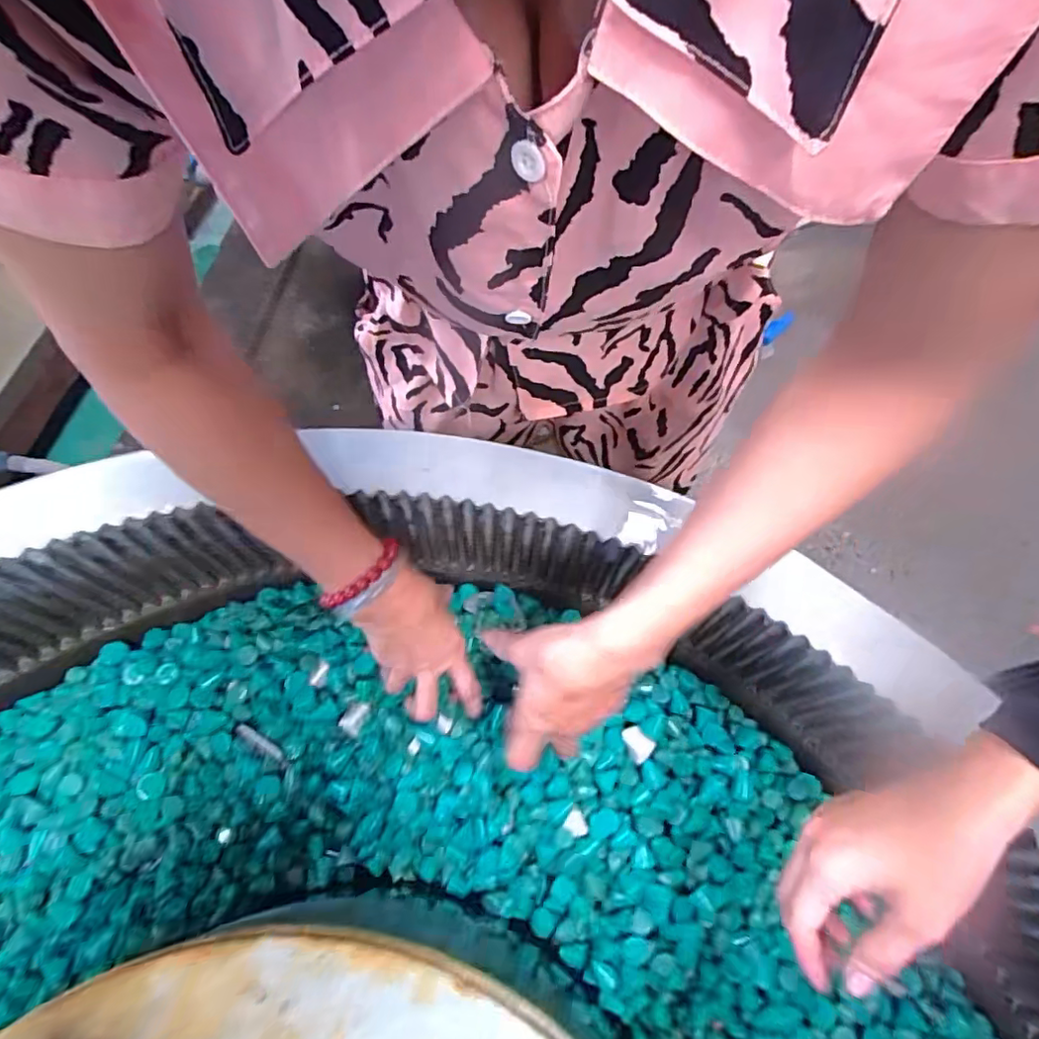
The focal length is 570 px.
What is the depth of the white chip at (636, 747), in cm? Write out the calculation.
Endpoints: (626, 727), (648, 758)
Real size ≈ 3.2 cm
Size in the image = √((648 - 626)² + (758 - 727)²) = 38 px
Distance = focal length · real size / size in the image = 570 · 3.2 / 38 = 48.0 cm
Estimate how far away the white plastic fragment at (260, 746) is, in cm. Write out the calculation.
Endpoints: (235, 727), (285, 762)
Real size ≈ 5.1 cm
Size in the image = √((285 - 235)² + (762 - 727)²) = 61 px
Distance = focal length · real size / size in the image = 570 · 5.1 / 61 = 47.7 cm
